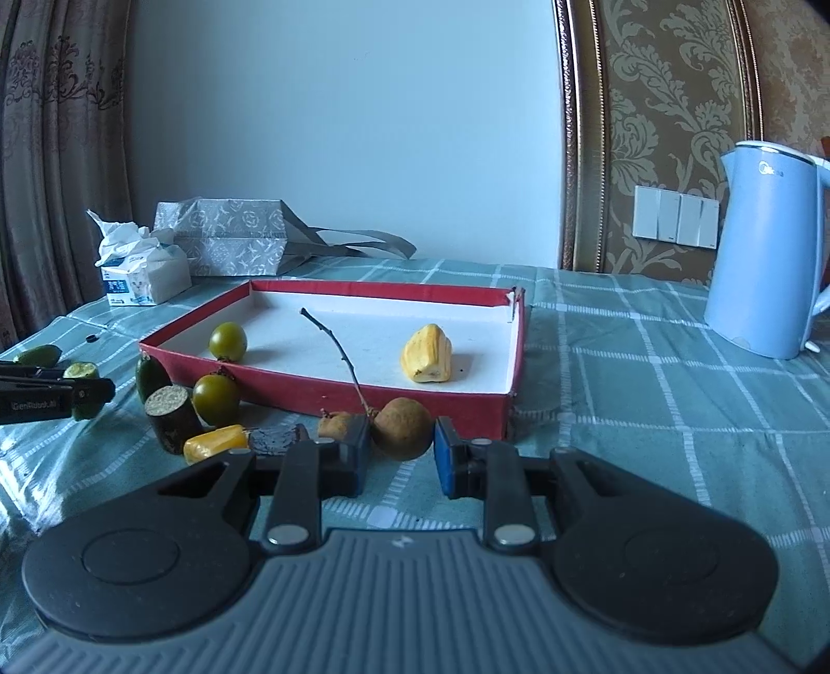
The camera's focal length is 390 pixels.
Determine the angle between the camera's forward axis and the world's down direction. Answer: 64°
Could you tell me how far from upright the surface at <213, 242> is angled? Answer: 22°
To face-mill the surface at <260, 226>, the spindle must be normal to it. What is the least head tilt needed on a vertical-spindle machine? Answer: 87°
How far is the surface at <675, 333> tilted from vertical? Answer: 90°
